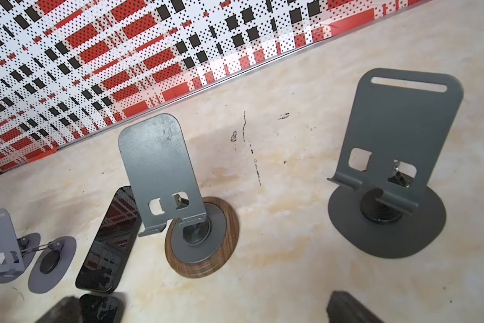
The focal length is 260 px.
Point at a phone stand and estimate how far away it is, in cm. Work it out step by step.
Location: (389, 203)
Endpoints: (379, 256), (405, 70)
Size in pixels = √((405 − 379)² + (256 − 70)²) = 188 px
Actual size ≈ 13.7 cm
Depth = focal length × actual size ÷ size in pixels = 260 × 13.7 ÷ 188 = 18.9 cm
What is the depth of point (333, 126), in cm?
31.4
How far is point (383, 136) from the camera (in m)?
0.181
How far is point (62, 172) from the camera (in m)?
0.564
